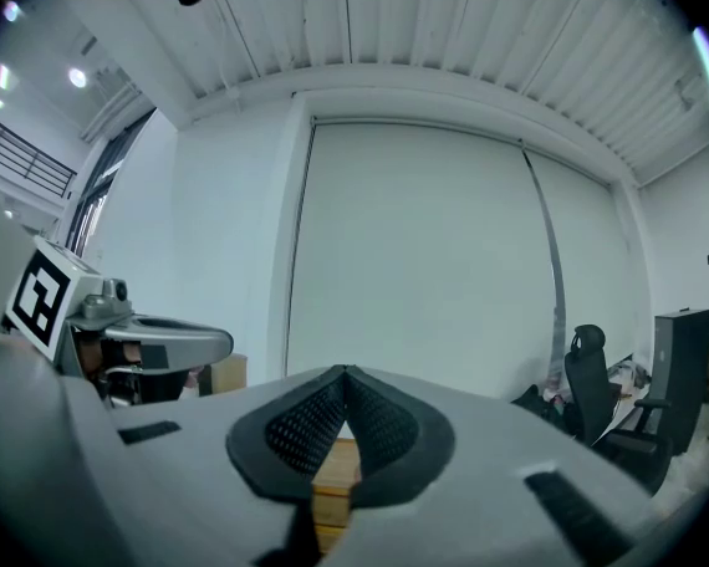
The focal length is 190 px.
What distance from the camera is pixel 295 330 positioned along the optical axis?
0.905 meters

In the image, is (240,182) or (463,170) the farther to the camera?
(463,170)

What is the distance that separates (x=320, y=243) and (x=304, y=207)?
25.3 centimetres

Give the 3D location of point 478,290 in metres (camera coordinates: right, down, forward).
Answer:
(0.691, 0.044, 0.950)

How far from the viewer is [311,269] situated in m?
0.954

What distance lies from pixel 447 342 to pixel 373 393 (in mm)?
1000

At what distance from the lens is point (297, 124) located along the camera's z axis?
0.900m

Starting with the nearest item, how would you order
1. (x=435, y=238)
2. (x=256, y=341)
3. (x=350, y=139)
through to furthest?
1. (x=256, y=341)
2. (x=435, y=238)
3. (x=350, y=139)

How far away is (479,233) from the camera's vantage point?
3.257 feet

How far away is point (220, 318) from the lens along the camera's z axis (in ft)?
2.491

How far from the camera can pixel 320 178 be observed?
3.422ft

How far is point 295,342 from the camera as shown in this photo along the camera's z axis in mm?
895

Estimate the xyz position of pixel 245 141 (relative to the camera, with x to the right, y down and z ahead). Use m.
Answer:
(-0.712, -0.933, 0.931)

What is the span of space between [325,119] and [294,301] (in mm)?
1328

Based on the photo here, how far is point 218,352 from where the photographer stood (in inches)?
5.35

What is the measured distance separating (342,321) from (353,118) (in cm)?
141.8

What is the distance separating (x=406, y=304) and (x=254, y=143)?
4.380 ft

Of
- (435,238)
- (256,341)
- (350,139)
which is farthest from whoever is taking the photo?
(350,139)

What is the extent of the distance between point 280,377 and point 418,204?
1.194m

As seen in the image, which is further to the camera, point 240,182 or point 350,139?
point 350,139

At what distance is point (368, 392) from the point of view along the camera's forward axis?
0.250 feet

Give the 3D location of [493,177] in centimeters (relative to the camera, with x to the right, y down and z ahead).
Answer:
(99.5, -74.1, 105.0)

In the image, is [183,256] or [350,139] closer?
[183,256]
